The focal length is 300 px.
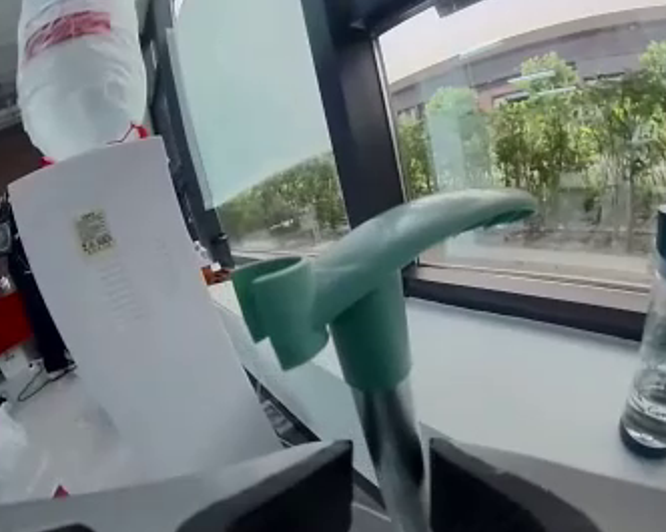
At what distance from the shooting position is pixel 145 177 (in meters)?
0.495

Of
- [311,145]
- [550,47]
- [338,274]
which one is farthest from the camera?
[311,145]

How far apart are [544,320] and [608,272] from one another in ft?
0.532

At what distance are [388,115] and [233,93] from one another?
3.119 feet

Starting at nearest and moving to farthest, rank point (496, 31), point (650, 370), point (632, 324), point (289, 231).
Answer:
1. point (650, 370)
2. point (632, 324)
3. point (496, 31)
4. point (289, 231)

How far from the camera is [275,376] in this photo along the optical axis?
2.659 ft

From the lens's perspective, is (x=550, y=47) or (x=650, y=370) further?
(x=550, y=47)

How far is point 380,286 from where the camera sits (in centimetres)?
8.0

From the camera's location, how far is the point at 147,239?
1.660 ft

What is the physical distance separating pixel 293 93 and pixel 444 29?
1.748ft

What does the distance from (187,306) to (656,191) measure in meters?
0.843

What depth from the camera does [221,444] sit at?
598mm

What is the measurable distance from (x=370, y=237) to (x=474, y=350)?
1.412 feet

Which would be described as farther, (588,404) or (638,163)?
(638,163)

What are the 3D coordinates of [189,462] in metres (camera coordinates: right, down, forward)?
(-0.322, 0.407, 0.554)

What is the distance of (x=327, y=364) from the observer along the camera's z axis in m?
0.519

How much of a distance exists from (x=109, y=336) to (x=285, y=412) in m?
0.596

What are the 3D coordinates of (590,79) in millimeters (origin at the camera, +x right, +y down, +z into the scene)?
(404, -325, 350)

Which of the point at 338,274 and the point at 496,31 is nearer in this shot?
the point at 338,274

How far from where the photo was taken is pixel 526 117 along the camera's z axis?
463 millimetres

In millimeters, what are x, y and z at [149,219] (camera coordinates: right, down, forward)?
(-321, -84, 506)

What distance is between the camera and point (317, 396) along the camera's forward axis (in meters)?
0.586

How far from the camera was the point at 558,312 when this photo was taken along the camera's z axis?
40.6 cm
